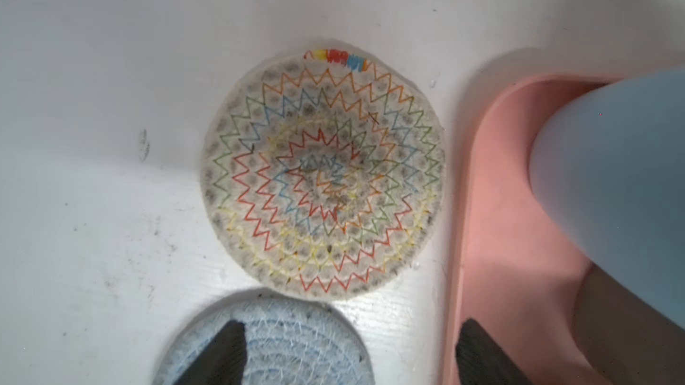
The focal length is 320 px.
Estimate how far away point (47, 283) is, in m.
0.139
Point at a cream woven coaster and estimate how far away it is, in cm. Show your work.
Position in the image: (323, 174)
Opposite edges: (252, 276), (396, 71)
Apparent size = √((396 − 252)² + (276 − 71)²) = 251 px
Physical size ≈ 10.8 cm
Depth = focal length × physical size ÷ apparent size = 320 × 10.8 ÷ 251 = 13.8 cm
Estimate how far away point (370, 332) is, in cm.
15.8
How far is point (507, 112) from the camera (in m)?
0.143
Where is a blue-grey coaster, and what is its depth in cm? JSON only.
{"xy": [290, 371], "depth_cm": 15.7}
